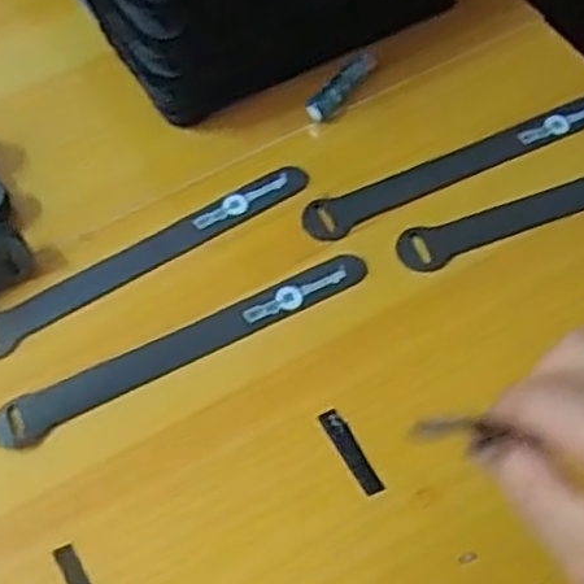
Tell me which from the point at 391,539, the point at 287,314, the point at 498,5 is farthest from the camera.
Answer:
the point at 498,5

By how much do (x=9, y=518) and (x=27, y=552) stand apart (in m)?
0.019

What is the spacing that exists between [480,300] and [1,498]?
0.824ft

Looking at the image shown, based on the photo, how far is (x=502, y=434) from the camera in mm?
276

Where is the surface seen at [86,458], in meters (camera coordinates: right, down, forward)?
(-0.095, 0.077, 0.371)

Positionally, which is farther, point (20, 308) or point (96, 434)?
point (20, 308)

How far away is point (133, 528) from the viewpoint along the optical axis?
354 millimetres

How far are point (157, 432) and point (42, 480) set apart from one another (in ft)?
0.187

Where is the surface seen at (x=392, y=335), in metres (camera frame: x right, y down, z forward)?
(0.050, 0.022, 0.403)

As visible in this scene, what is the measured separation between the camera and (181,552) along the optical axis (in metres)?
0.349

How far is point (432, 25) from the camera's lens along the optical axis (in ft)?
1.725

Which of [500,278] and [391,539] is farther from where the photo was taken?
[500,278]

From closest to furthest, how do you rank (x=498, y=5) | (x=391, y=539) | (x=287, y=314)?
(x=391, y=539) < (x=287, y=314) < (x=498, y=5)

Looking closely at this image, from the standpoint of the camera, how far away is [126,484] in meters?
0.364

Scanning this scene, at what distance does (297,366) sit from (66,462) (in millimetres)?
117

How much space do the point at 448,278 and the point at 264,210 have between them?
0.346ft

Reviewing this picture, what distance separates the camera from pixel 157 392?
1.261 ft

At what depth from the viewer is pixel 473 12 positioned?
0.521 metres

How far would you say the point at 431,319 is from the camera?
41.0cm

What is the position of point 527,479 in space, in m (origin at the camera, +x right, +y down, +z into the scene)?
(0.077, 0.061, 0.265)

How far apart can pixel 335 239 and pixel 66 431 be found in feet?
0.553

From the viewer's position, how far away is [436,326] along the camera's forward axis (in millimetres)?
409
